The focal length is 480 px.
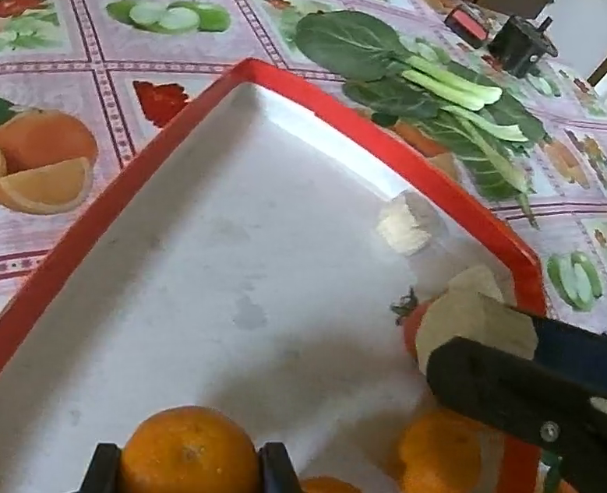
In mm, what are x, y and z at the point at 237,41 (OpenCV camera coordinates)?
(-37, -139, 301)

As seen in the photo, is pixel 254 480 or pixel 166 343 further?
pixel 166 343

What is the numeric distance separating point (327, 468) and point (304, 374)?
37mm

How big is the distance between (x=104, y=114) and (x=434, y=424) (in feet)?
0.66

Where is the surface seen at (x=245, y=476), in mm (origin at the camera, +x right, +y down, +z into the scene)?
(-12, 52, 99)

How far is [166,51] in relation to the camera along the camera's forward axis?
0.26m

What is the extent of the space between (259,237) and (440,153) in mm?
178

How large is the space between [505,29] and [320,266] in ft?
1.51

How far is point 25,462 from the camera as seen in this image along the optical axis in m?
0.11

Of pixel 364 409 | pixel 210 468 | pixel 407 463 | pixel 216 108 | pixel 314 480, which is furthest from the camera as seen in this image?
pixel 216 108

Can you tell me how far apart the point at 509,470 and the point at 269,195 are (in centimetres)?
16.6

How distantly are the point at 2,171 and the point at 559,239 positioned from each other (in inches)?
14.56

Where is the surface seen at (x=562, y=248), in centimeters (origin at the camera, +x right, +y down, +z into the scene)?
(20.5, -0.8, 33.9)

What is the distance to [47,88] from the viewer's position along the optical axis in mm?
206

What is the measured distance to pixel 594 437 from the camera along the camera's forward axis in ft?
0.28

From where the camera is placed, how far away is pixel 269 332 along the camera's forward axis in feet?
0.59

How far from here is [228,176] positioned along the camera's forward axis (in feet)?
0.71

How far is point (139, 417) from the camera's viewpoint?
14.0 cm

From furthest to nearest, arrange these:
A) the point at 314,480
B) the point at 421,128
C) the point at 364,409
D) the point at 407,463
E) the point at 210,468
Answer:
1. the point at 421,128
2. the point at 364,409
3. the point at 407,463
4. the point at 314,480
5. the point at 210,468

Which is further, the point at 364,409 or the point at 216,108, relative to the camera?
the point at 216,108

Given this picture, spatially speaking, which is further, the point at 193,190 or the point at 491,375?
the point at 193,190

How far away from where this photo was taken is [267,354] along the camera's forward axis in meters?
0.17

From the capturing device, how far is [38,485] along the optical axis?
0.11 meters
